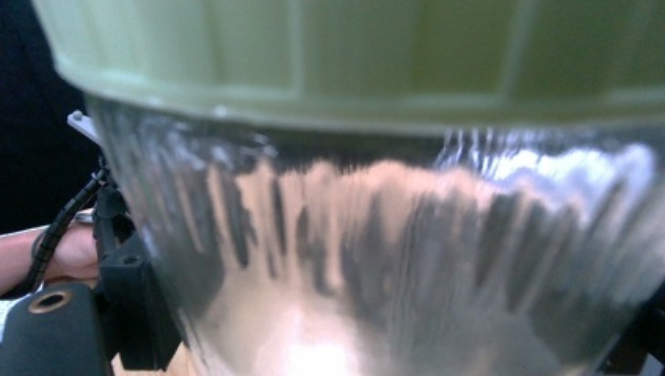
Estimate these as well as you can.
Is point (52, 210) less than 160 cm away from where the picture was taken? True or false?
True.
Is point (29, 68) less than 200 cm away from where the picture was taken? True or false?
True.
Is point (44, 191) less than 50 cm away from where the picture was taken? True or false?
False.
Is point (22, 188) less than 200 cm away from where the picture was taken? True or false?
True.
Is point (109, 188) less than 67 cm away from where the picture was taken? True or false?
True.
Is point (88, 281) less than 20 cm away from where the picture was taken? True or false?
False.
